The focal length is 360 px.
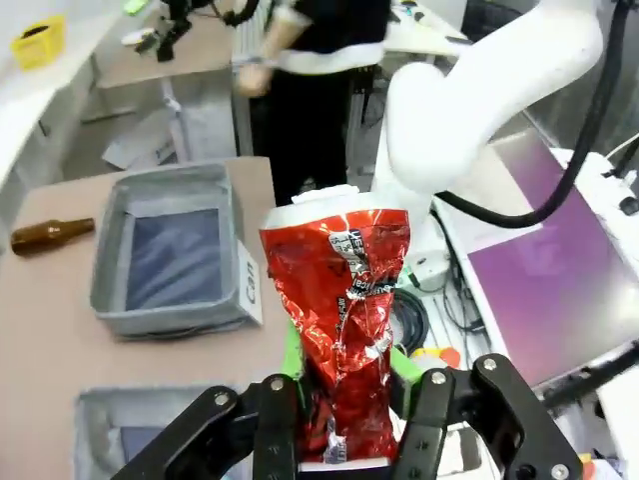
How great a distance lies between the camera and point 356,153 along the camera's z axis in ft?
6.941

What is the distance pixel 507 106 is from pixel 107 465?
2.167ft

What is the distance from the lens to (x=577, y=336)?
0.560m

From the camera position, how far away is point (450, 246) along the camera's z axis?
2.526ft

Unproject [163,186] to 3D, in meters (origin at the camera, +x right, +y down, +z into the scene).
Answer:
(-0.286, -0.108, 0.614)

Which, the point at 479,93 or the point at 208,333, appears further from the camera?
the point at 208,333

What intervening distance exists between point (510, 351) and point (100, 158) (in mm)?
2365

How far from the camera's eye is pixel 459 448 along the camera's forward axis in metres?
0.455

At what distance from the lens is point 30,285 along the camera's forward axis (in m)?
0.516

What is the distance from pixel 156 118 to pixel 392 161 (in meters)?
2.219

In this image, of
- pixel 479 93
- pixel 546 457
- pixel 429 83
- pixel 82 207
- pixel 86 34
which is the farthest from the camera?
pixel 86 34

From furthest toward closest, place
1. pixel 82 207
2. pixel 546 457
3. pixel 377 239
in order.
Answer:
pixel 82 207, pixel 377 239, pixel 546 457

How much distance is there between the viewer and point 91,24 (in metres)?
1.653

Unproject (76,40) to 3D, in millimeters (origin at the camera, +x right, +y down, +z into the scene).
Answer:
(-1384, -1163, 1480)

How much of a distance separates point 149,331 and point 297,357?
0.424m

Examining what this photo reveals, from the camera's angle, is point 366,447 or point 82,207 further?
point 82,207

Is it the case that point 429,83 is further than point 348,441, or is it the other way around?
point 429,83

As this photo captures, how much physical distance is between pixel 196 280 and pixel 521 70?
0.551 m

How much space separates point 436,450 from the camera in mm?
79

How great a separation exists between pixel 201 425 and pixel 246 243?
1.748 feet

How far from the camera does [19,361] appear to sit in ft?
1.407

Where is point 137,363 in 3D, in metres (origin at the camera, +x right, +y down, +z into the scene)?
(-0.267, 0.172, 0.465)

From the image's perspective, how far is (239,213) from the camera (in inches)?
24.83
